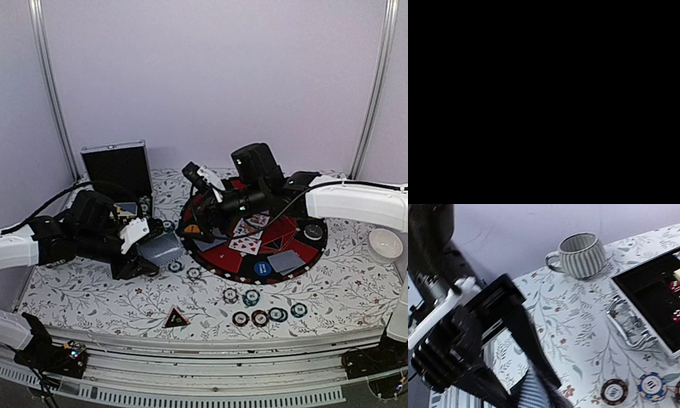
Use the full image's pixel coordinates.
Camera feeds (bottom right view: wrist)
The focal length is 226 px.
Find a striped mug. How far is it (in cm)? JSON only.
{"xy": [579, 254], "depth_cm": 42.9}
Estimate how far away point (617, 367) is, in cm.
34.5
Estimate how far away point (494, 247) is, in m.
0.560
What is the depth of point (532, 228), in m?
0.545
